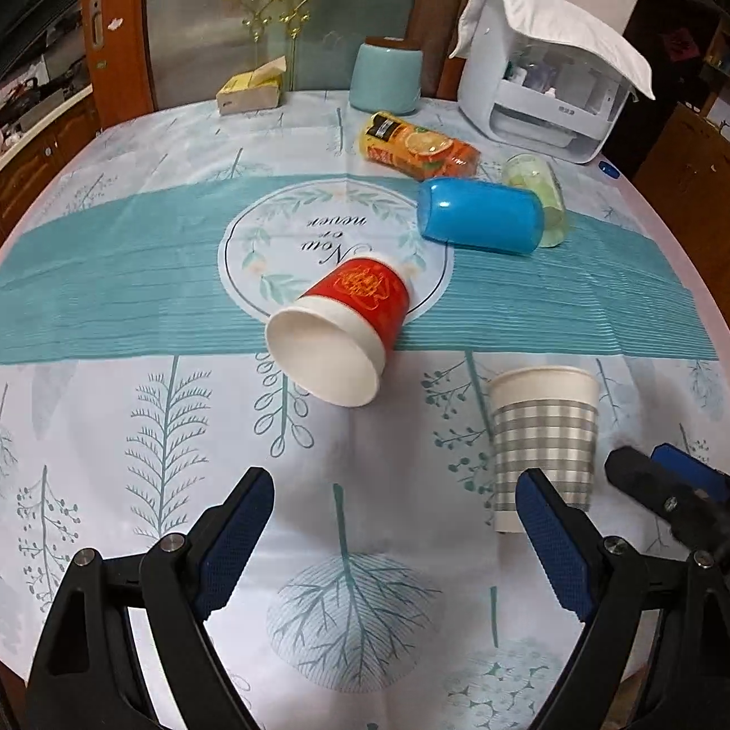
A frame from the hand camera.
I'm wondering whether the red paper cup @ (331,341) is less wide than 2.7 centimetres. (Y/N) N.
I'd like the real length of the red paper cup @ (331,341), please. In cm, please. 9.0 centimetres.
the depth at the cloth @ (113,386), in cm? 18.9 centimetres.
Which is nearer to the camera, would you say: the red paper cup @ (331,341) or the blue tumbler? The red paper cup.
